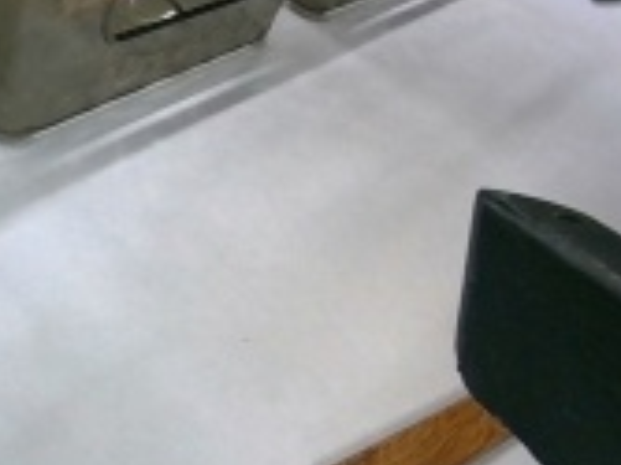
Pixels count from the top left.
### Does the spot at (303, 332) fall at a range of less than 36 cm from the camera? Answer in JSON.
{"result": true}

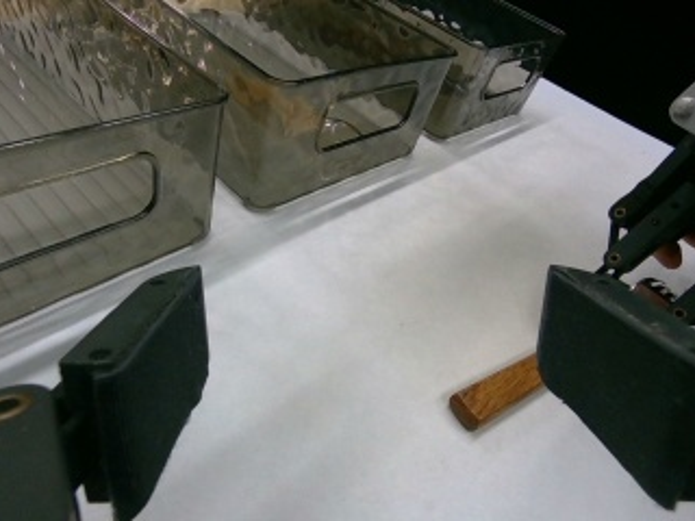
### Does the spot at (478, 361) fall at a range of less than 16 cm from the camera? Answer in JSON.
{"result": false}

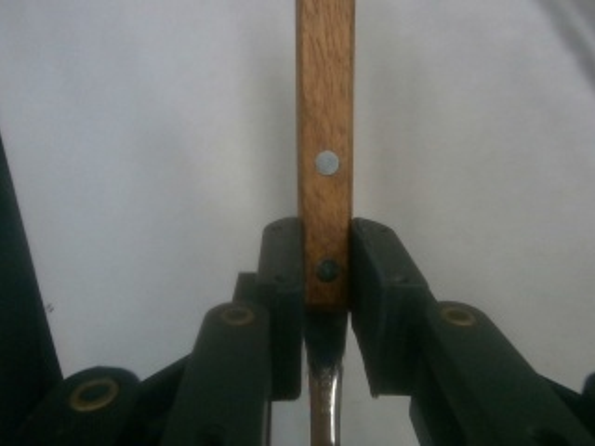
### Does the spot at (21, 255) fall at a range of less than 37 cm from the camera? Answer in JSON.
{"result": true}

